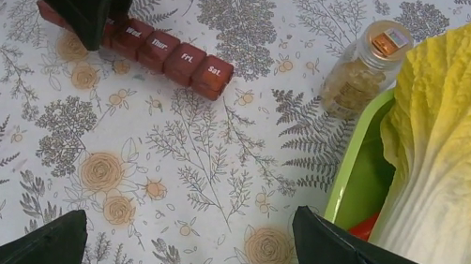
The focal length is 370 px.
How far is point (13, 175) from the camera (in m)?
0.35
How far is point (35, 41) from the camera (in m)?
0.39
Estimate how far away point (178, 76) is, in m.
0.34
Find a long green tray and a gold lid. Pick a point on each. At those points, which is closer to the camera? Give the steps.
Long green tray: pixel (363, 181), depth ≈ 34.4 cm
Gold lid: pixel (390, 40), depth ≈ 28.9 cm
Comparison: 28.9 < 34.4
Closer: gold lid
